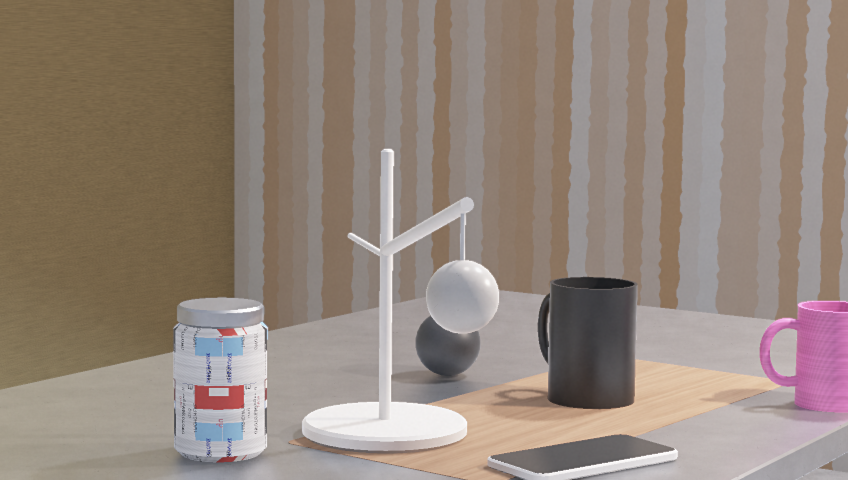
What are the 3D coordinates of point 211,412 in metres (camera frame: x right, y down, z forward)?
(-0.172, 0.139, 1.437)

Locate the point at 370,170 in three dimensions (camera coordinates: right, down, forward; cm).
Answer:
(-16.9, -21.9, 560.3)

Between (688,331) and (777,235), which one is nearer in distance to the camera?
(688,331)

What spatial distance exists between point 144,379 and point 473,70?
3676 millimetres

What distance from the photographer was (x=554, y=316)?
1.676m

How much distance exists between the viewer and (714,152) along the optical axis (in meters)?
4.983

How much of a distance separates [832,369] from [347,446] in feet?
1.577

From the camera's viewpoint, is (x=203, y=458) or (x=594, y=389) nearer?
(x=203, y=458)

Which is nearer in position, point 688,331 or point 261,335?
point 261,335

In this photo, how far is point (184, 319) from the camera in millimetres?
1443

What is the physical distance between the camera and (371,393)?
1.723 metres

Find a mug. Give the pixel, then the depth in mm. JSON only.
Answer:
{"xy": [815, 355], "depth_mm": 1665}

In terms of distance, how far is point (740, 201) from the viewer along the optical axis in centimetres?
495.6

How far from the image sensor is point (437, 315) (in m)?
1.361

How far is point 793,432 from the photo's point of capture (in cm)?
157.8

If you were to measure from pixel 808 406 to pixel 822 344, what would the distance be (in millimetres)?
62

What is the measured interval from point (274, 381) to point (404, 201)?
378.2 cm

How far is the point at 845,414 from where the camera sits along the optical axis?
165.4 cm
